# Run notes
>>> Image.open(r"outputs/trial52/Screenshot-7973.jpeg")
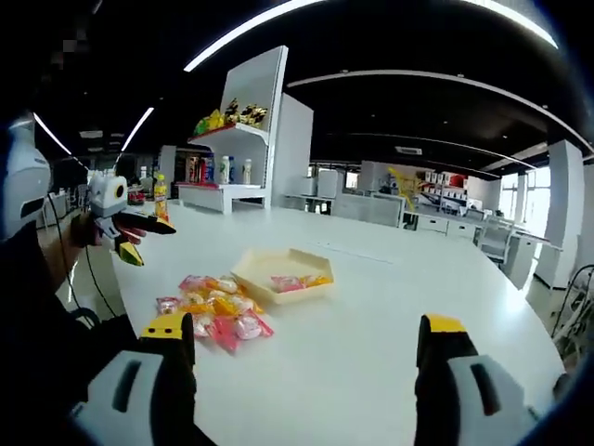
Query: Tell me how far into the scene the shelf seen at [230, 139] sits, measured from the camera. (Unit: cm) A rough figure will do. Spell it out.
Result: one hundred twenty-five centimetres
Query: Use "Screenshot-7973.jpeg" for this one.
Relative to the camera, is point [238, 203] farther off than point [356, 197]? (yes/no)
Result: yes
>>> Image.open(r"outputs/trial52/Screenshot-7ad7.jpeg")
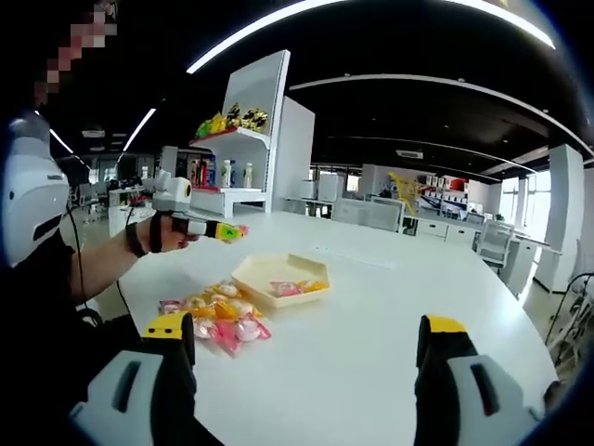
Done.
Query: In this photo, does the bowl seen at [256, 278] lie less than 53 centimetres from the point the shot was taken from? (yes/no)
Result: yes
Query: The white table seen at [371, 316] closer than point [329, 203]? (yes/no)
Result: yes
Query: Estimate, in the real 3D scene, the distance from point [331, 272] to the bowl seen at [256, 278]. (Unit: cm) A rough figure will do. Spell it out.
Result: twenty centimetres
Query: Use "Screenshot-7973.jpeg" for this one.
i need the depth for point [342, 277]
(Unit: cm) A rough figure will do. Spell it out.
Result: forty-four centimetres
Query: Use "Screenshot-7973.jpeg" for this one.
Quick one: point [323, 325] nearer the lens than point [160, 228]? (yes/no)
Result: yes
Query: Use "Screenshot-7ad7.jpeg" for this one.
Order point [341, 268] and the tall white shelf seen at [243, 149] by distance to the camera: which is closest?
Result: point [341, 268]
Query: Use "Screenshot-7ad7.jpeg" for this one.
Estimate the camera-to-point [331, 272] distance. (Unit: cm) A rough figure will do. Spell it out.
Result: fifty centimetres
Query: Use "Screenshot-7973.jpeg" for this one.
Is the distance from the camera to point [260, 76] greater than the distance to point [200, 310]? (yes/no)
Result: yes
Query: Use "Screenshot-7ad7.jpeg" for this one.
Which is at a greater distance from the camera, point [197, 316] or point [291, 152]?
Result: point [291, 152]
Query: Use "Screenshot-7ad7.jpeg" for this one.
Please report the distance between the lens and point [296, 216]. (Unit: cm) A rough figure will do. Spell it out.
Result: one hundred thirty-five centimetres
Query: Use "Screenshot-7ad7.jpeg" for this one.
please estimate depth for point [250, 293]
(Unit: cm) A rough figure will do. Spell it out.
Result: thirty-three centimetres
